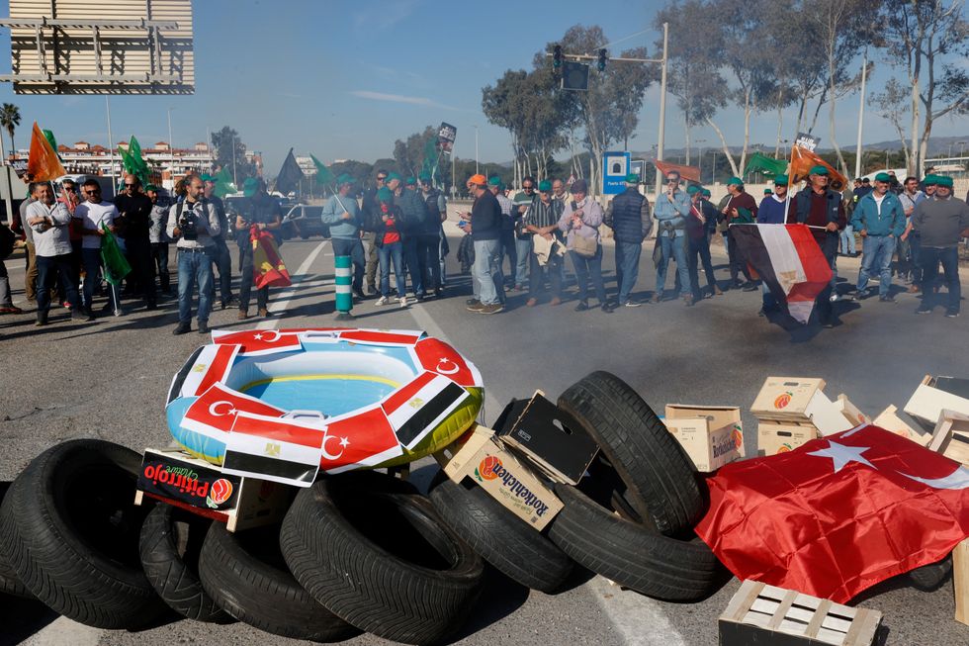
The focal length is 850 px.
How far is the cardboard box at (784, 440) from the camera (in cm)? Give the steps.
Opposite edges: (756, 436), (819, 436)
Actual size ~ 38.3 cm
Apparent size = 819 - 756 = 63 px
Distance = focal length * actual size / apparent size = 850 * 38.3 / 63 = 516.7 cm
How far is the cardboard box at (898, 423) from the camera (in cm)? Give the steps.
Opposite edges: (878, 414), (932, 437)
Actual size ~ 35.9 cm
Apparent size = sqrt((932 - 878)**2 + (437 - 414)**2) = 59 px
Distance = focal length * actual size / apparent size = 850 * 35.9 / 59 = 517.2 cm
